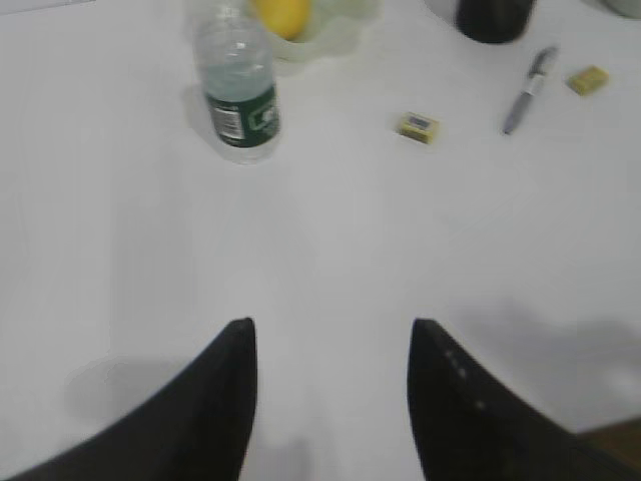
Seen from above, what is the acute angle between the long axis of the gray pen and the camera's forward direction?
32 deg.
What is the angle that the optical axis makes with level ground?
59 deg.
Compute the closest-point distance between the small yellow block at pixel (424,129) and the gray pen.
0.06 meters.
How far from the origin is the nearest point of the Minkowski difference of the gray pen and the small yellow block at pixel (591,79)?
0.02 meters.
